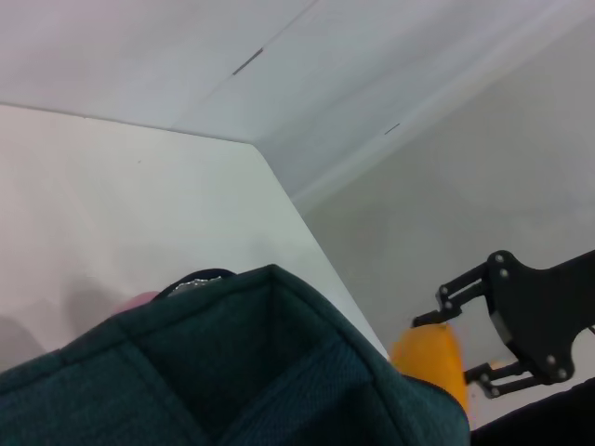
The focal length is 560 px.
In camera coordinates, pixel (x=35, y=241) has a depth of 39 centimetres.
Between pixel (x=251, y=23) and pixel (x=96, y=277), the one more in the foreground is pixel (x=96, y=277).
Between pixel (x=35, y=241) and pixel (x=138, y=215), the distance is 13 centimetres.
Between pixel (x=149, y=220) and pixel (x=36, y=182), the one that comes first in depth is pixel (x=36, y=182).
From the viewpoint of this photo, pixel (x=138, y=215) is 51 centimetres away.
Pixel (x=55, y=162) has a depth from the camera of 46 centimetres.
